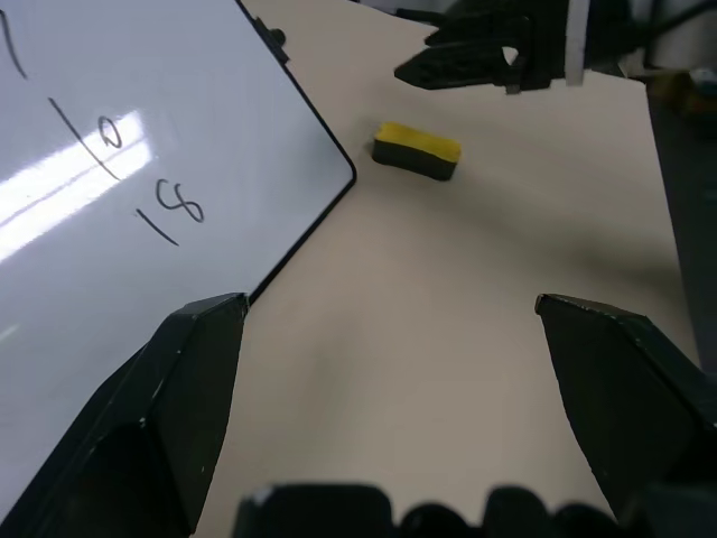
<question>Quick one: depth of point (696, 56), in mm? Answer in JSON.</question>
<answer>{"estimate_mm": 231}</answer>
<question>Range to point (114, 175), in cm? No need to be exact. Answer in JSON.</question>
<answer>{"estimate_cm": 21}</answer>
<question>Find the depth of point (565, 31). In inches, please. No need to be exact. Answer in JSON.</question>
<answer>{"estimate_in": 9}</answer>
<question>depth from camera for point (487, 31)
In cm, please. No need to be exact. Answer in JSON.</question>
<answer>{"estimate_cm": 25}</answer>
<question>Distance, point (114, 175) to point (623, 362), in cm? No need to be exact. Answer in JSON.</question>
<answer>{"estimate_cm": 23}</answer>
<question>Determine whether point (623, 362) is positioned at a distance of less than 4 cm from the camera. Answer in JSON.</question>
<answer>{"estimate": false}</answer>
